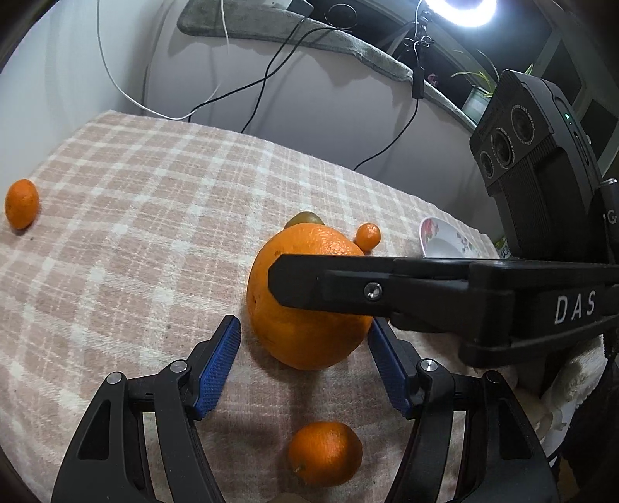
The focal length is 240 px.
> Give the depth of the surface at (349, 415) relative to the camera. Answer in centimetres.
approximately 12.1 centimetres
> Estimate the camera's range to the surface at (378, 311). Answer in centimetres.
approximately 6.0 centimetres
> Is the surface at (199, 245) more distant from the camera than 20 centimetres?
no
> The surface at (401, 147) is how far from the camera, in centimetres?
approximately 45.4 centimetres
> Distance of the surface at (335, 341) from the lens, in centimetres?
approximately 9.2 centimetres
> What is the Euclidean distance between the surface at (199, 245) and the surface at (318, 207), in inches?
approximately 4.9 inches
